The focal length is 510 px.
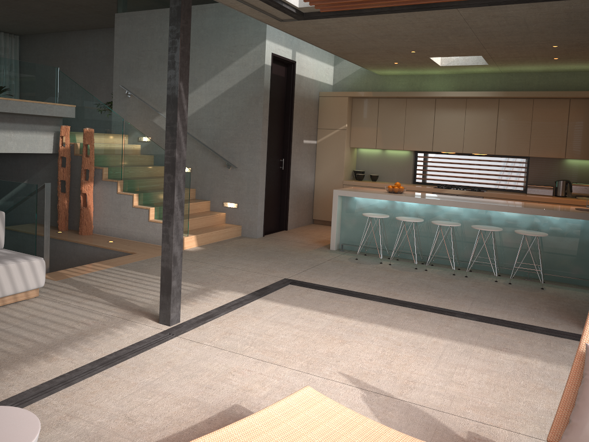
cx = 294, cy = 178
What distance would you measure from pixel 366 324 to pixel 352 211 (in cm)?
318

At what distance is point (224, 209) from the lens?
8.44 m

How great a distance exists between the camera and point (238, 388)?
3.21 meters

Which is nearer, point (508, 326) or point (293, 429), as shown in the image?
point (293, 429)

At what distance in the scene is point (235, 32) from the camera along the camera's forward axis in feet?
27.0

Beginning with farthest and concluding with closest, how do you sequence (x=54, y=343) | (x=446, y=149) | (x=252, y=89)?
(x=446, y=149), (x=252, y=89), (x=54, y=343)

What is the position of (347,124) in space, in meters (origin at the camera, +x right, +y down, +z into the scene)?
(1.01, -1.01, 9.61)

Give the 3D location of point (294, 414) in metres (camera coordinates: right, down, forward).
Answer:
(0.00, 1.12, 2.42)

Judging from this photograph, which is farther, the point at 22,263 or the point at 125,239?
the point at 125,239

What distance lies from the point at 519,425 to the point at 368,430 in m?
1.19

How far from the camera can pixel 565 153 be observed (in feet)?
26.5

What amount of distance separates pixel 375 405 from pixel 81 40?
523 inches

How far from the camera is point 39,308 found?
14.5 feet

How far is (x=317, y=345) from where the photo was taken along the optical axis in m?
3.97

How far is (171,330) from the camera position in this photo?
408 centimetres

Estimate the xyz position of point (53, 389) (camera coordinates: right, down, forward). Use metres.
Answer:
(-1.45, 1.27, 3.06)

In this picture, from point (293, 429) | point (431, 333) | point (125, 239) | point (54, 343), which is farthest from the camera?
point (125, 239)

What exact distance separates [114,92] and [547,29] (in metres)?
7.30

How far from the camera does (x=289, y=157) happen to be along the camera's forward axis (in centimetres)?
896

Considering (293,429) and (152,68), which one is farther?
(152,68)

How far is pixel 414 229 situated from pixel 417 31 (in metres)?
2.70

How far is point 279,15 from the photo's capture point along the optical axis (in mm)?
5622

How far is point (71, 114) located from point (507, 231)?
6.59 metres
